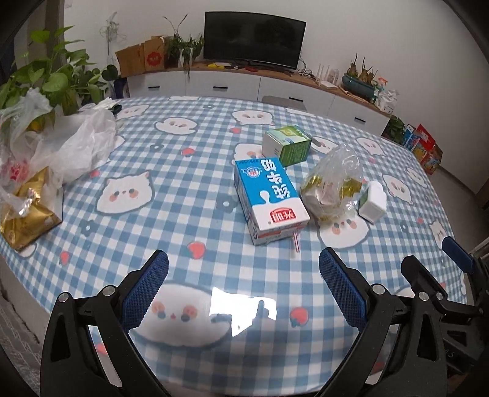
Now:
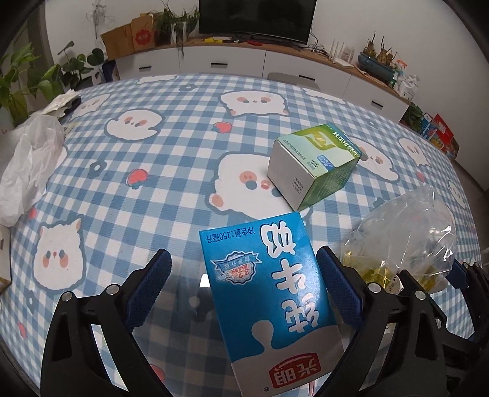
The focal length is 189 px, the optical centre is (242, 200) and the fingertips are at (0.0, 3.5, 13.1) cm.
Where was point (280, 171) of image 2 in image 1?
[267, 148]
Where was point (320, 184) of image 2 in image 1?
[287, 150]
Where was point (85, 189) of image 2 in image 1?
[150, 157]
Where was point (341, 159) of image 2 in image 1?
[298, 140]
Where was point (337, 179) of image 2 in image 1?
[298, 151]
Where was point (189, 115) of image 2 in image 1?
[214, 123]
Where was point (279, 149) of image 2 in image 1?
[266, 136]
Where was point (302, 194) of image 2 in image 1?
[278, 155]
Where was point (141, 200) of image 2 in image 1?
[193, 162]
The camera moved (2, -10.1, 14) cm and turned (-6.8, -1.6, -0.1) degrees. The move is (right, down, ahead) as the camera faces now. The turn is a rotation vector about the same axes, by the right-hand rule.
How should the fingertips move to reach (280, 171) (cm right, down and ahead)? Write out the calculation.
In image 1: (267, 148)
Lens distortion: too large to triangulate
Estimated depth ≈ 15.7 cm
Right of the camera = (x − centre x) × depth ÷ focal length = (280 − 242) × 15.7 ÷ 189 = 3.2 cm
Down from the camera = (y − centre y) × depth ÷ focal length = (171 − 200) × 15.7 ÷ 189 = -2.4 cm
From the fingertips = (right, down, depth) − fingertips = (3.2, -2.4, 15.7) − (0.0, 3.5, 13.1) = (3.2, -5.9, 2.6) cm
If I closed now, would that point be between the fingertips? no
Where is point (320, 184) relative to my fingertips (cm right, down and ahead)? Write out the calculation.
In image 1: (287, 150)
Lens distortion: too large to triangulate
Estimated depth ≈ 13.8 cm
Right of the camera ≈ 6.1 cm
Down from the camera ≈ -1.3 cm
From the fingertips = (right, down, depth) − fingertips = (6.1, -1.3, 13.8) − (0.0, 3.5, 13.1) = (6.1, -4.8, 0.7) cm
If I closed now, would that point be between the fingertips? no
